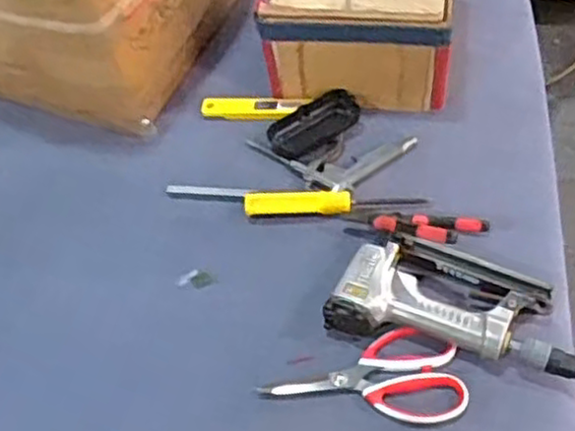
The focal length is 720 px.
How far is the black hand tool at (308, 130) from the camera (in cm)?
85.5
